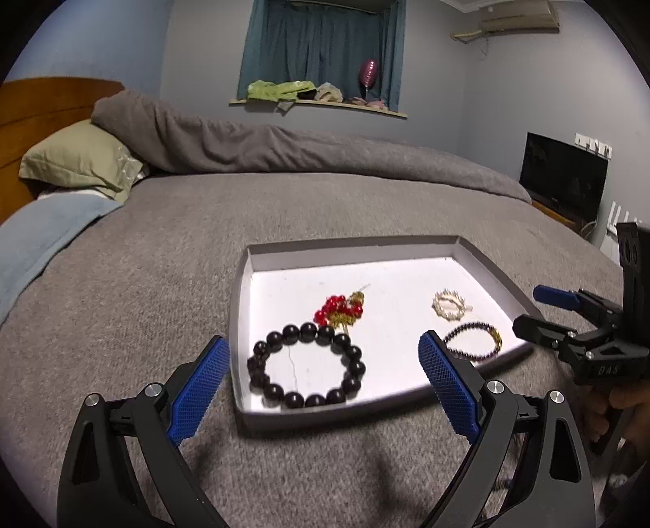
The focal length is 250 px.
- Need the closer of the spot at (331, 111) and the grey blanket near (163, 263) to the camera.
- The grey blanket near (163, 263).
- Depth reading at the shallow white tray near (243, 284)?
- ~24.2 cm.
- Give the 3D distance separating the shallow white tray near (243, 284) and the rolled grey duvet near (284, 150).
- ~62.9 cm.
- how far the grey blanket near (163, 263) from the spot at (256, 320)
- ~17.4 cm.
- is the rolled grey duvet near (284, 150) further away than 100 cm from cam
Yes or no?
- No.
